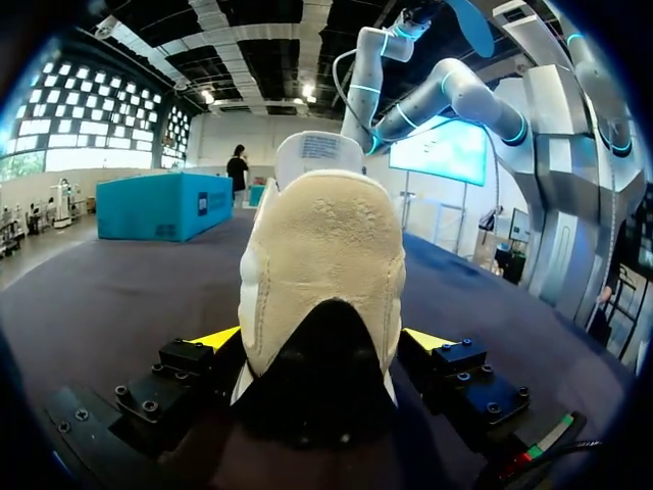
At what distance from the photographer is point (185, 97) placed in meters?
4.213

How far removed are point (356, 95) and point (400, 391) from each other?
0.699 meters

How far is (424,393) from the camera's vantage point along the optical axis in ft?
0.262

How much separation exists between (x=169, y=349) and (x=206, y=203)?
48.6 cm

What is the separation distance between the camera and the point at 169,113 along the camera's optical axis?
13.446ft

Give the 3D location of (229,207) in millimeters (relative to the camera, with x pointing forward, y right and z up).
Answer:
(659, -318, 141)

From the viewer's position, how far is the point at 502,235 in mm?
2177

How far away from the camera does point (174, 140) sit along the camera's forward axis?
4.769 m

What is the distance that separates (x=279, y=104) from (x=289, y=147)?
23.477 feet

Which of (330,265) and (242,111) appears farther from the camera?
(242,111)

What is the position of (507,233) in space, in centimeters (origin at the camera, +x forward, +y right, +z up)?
(206.5, 239.2, 22.0)

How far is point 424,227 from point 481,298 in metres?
3.724

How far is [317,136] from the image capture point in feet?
0.535

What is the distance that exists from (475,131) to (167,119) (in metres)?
6.971

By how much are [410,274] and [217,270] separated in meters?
0.291

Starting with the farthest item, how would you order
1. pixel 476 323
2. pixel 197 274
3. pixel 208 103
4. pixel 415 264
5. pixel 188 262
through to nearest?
1. pixel 208 103
2. pixel 415 264
3. pixel 188 262
4. pixel 197 274
5. pixel 476 323

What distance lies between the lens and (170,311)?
0.159m

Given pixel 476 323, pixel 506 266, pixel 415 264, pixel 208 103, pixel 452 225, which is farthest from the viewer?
pixel 208 103

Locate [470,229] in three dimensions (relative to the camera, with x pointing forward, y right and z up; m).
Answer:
(2.796, 2.275, 0.325)

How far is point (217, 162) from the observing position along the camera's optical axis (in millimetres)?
5694

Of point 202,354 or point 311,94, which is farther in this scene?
point 311,94

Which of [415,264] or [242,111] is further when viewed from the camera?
[242,111]

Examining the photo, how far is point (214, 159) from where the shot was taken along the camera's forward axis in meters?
5.665
